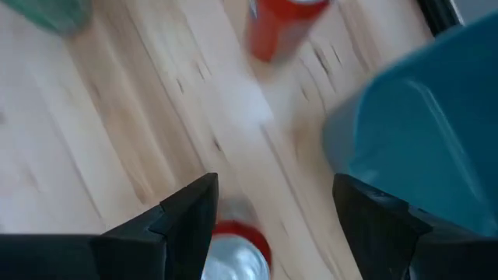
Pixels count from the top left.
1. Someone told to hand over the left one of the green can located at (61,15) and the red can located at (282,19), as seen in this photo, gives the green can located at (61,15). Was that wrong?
no
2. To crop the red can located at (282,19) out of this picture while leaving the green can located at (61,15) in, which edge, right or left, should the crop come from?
right
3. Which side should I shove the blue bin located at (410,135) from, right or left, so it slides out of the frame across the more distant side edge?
right
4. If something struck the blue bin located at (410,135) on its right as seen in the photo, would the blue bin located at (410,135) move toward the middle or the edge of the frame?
the middle
